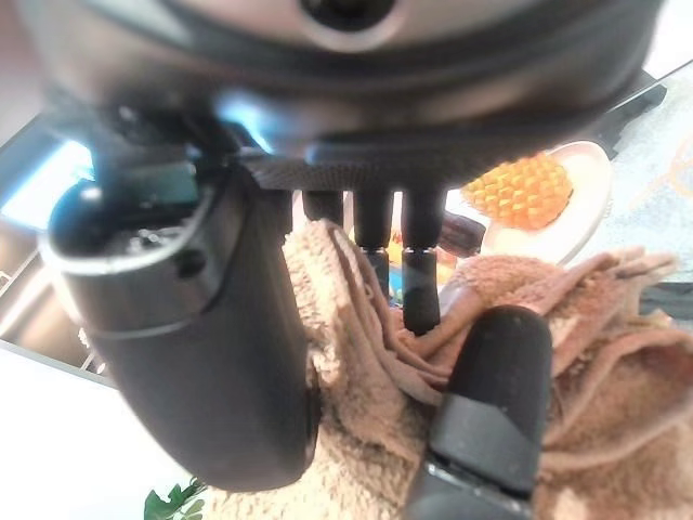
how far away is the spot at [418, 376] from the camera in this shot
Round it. 0.09 m
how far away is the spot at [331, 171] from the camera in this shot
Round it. 0.07 m
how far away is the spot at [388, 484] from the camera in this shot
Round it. 0.09 m
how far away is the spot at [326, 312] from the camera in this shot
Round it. 0.09 m
